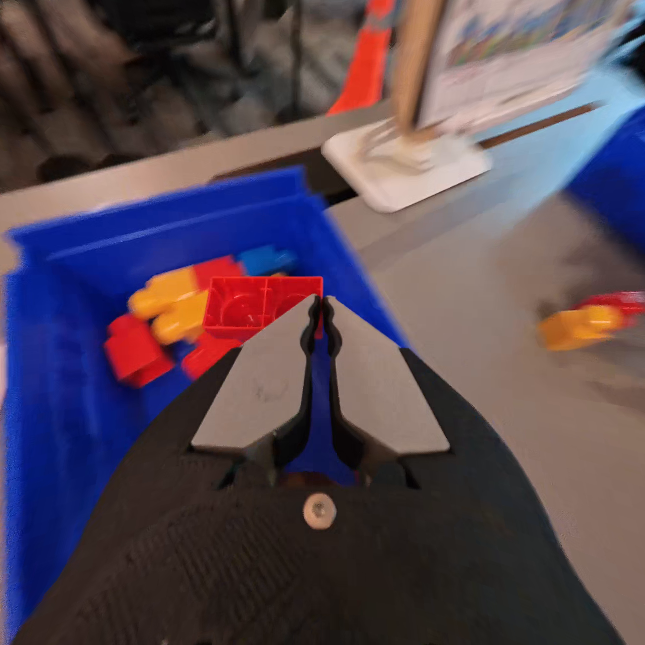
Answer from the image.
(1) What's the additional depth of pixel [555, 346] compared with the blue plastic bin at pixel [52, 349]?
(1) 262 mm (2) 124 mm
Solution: 2
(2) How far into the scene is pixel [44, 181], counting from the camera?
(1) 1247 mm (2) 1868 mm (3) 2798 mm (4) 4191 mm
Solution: 1
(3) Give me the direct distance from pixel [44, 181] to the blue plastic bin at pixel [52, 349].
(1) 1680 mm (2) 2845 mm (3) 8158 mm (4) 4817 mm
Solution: 1
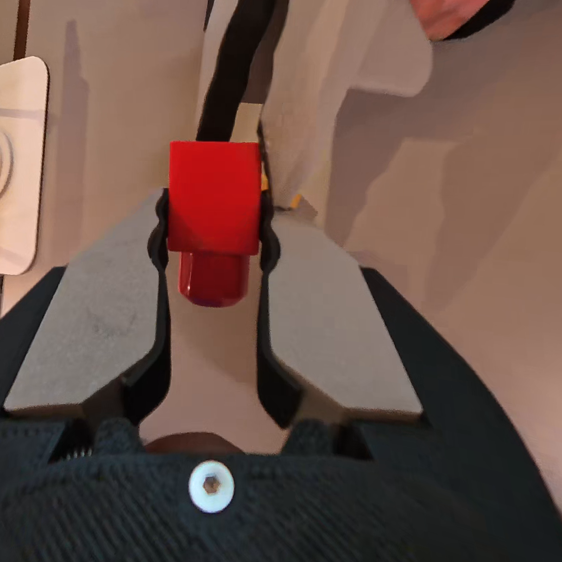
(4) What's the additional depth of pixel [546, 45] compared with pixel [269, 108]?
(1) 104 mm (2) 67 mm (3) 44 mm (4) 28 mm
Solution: 1
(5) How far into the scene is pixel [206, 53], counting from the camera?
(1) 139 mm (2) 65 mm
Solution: 1
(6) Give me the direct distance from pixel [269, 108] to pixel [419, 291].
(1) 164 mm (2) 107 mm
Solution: 1
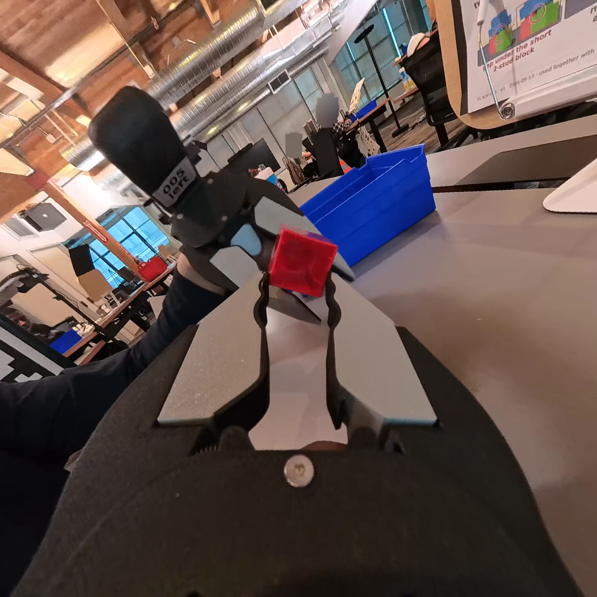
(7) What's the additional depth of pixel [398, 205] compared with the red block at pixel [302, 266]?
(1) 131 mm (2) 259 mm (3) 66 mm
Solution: 2
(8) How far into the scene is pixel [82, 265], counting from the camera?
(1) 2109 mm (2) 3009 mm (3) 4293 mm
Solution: 1
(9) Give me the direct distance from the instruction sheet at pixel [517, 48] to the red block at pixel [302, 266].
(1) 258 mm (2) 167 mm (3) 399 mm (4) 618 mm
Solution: 1
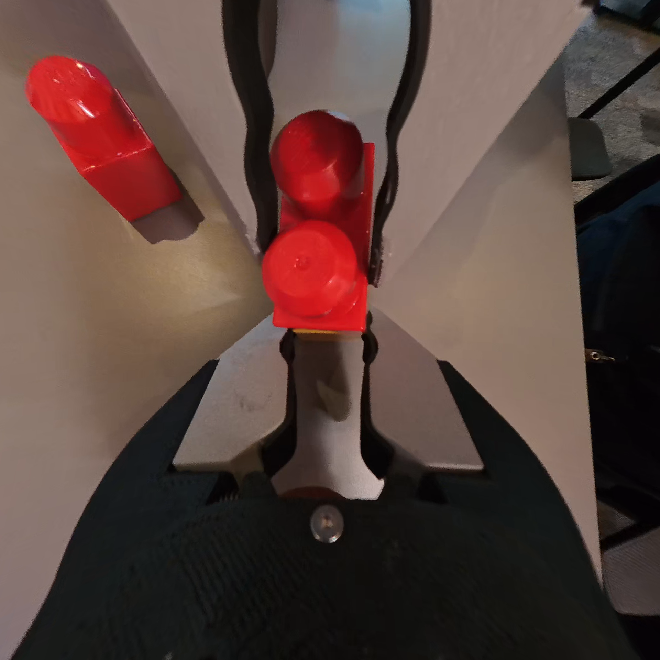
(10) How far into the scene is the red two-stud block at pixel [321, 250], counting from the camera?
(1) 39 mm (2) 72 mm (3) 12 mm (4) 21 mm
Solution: 2
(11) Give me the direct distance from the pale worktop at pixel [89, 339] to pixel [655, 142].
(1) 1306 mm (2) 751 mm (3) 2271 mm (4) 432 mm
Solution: 3
